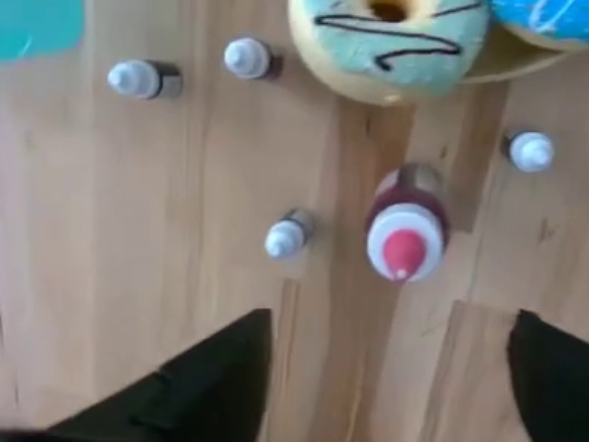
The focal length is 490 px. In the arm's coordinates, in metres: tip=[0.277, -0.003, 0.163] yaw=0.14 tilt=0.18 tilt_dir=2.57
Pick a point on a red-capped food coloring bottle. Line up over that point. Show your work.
Red-capped food coloring bottle: at (406, 234)
Going straight down, the gripper lands at: (409, 264)
Error right in the picture ~ -0.002 m
Error up in the picture ~ 0.010 m
Picture right, in the arm's axes = (cos(yaw), sin(yaw)) = (cos(0.14), sin(0.14)) = (0.990, 0.140)
Picture up, in the arm's axes = (-sin(yaw), cos(yaw)) = (-0.140, 0.990)
Move = error right * picture right + error up * picture up = -0.002 * (0.990, 0.140) + 0.010 * (-0.140, 0.990) = (-0.003, 0.010) m
Target = tip + move = (0.277, -0.003) + (-0.003, 0.010) = (0.274, 0.007) m
Length of the move = sqrt((-0.003)**2 + 0.010**2) = 0.010 m
Lined up before the move (within 0.02 m)? 0.010 < 0.02, so yes
